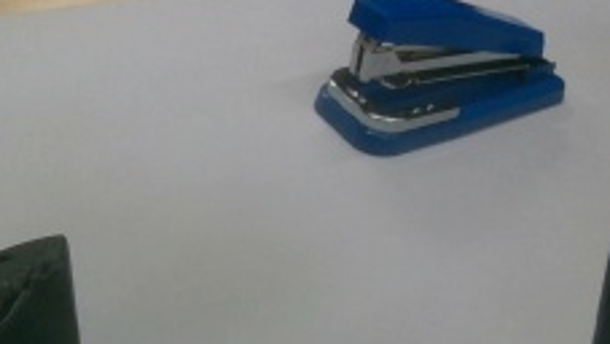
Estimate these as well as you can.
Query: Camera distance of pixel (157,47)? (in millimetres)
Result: 331 mm.
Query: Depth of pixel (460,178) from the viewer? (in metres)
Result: 0.258 m, roughly.
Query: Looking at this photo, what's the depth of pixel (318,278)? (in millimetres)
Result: Approximately 200 mm.
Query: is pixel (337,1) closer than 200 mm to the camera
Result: no
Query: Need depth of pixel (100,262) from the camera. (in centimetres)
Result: Depth: 19.5 cm.
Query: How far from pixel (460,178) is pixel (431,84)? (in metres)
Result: The distance is about 0.052 m.
